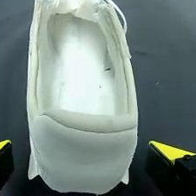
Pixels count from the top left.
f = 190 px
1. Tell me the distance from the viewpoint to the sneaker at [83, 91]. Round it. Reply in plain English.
The sneaker at [83, 91] appears at a camera distance of 18 cm.
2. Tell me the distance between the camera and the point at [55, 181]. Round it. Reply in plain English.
Measured from the camera, the point at [55, 181] is 9 cm away.
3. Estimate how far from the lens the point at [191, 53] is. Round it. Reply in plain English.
From the viewpoint of this photo, the point at [191, 53] is 28 cm away.
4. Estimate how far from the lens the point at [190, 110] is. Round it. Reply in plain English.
The distance from the camera to the point at [190, 110] is 22 cm.
